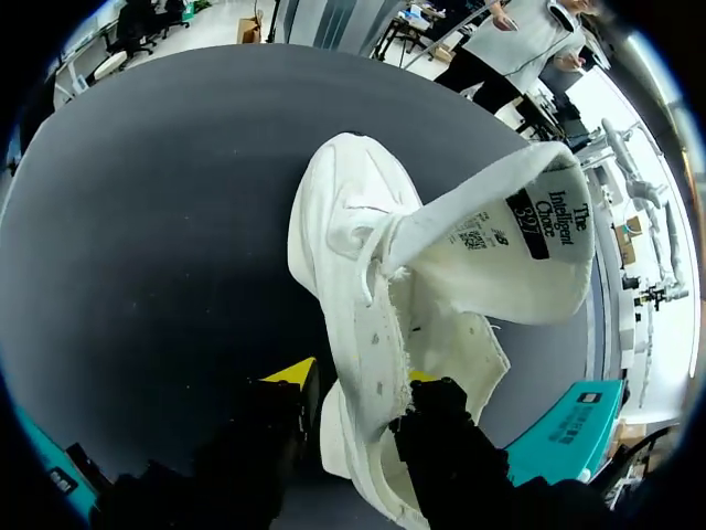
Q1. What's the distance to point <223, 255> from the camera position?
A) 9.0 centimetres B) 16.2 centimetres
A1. B)

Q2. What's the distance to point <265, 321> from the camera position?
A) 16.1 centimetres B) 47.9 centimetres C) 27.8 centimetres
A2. A)

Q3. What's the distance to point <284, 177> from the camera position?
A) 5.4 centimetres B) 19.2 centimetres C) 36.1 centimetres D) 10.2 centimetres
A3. B)

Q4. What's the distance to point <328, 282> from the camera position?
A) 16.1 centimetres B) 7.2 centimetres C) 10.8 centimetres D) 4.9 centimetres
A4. C)

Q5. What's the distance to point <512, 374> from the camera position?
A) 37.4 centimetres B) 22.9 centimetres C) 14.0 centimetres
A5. B)

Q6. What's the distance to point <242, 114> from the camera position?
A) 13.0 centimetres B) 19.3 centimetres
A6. B)

